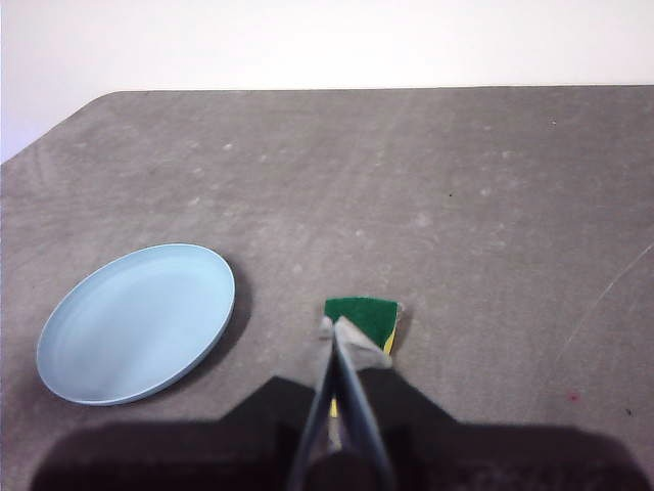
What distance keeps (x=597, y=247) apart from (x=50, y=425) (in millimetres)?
544

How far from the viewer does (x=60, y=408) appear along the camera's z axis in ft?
1.401

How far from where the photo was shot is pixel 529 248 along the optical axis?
0.477 meters

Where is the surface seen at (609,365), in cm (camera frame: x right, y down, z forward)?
(22.0, 9.7, 37.1)

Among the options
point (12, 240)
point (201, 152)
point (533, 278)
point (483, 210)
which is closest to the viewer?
point (533, 278)

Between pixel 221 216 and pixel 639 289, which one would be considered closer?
pixel 639 289

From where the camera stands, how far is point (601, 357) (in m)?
0.377

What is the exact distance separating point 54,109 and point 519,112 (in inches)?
40.37

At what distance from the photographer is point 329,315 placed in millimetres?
413

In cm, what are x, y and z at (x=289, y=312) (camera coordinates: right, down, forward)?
(-4.6, 6.9, 46.7)

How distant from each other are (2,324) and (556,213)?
63.2 cm

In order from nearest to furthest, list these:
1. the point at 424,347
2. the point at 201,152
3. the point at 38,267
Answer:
the point at 424,347 < the point at 38,267 < the point at 201,152

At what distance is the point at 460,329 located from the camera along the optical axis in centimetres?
41.8

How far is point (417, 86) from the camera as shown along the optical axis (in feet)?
2.602

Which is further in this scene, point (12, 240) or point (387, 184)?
point (12, 240)

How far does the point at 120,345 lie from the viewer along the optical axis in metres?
0.464

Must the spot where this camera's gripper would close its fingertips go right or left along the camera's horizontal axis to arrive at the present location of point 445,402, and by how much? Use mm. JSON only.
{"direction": "right", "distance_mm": 88}

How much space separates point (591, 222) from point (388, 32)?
0.449 meters

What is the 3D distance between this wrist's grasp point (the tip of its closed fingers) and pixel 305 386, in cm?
4.3

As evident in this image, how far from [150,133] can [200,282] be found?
440 millimetres

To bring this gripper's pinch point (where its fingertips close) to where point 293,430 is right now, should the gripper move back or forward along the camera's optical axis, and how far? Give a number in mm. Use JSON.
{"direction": "back", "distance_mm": 62}

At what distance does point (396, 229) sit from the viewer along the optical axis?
0.533m

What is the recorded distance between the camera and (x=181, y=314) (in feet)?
1.579

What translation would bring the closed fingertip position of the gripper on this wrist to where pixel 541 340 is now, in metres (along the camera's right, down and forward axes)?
(0.177, 0.056, 0.263)

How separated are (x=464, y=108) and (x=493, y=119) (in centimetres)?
5.5

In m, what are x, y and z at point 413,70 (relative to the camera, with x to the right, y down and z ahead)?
(0.131, -0.293, 0.777)

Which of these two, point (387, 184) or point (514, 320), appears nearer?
point (514, 320)
